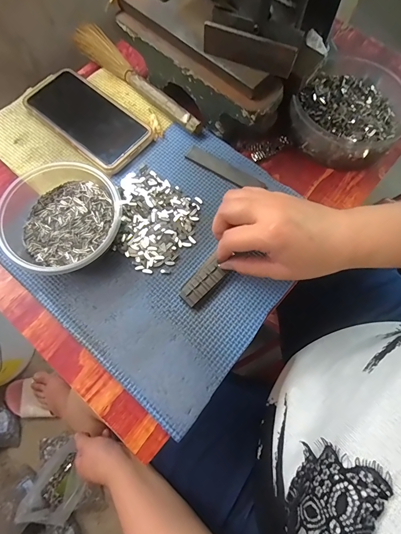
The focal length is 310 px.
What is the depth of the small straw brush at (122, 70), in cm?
38.8
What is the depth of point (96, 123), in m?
0.36
